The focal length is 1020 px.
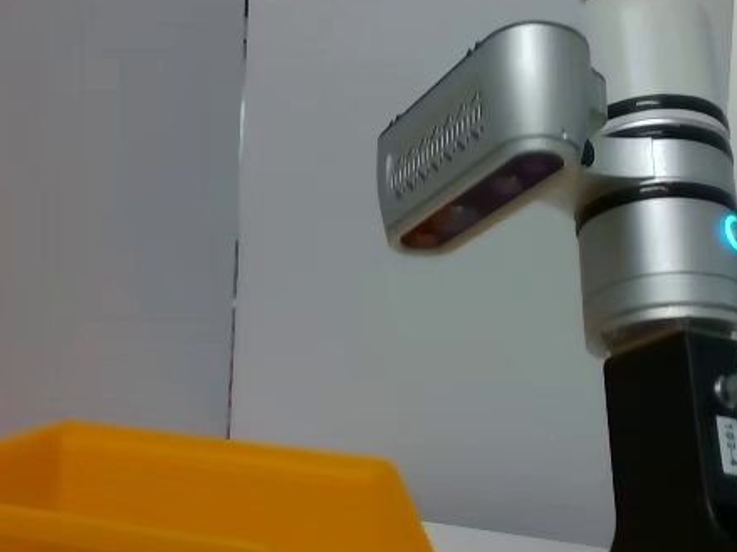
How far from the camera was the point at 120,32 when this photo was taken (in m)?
0.697

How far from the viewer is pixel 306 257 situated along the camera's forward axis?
0.863 m

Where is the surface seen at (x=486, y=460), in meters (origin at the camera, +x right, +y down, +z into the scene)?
(0.097, 0.153, 0.849)

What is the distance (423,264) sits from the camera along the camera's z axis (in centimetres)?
84.5

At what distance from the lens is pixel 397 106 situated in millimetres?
838

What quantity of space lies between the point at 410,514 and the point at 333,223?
413 mm

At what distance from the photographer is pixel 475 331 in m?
0.842

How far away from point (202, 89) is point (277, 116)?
3.08 inches

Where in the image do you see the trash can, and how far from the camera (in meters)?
(138, 532), 0.373 meters

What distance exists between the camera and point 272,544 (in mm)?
495

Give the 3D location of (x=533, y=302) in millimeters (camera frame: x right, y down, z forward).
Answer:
(135, 22, 831)

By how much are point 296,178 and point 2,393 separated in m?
0.329

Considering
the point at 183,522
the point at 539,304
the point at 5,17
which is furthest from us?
the point at 539,304

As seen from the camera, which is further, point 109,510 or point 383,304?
point 383,304

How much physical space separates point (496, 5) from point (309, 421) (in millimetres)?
379

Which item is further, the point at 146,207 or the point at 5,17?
the point at 146,207

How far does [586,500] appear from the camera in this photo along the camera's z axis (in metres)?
0.836

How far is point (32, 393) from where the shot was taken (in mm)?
633
